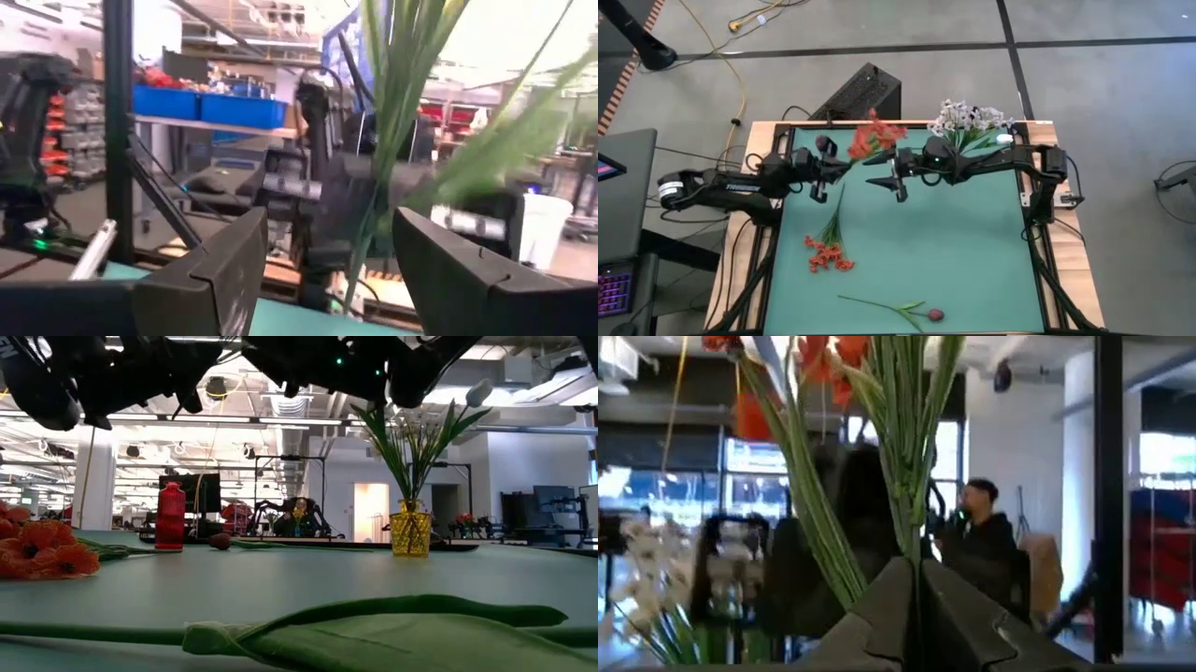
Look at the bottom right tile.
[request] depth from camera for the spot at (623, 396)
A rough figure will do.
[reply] 4.3 m
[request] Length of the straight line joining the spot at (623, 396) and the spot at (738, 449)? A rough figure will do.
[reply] 1.3 m
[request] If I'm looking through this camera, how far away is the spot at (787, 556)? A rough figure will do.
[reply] 0.2 m
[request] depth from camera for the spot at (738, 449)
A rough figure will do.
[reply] 4.4 m
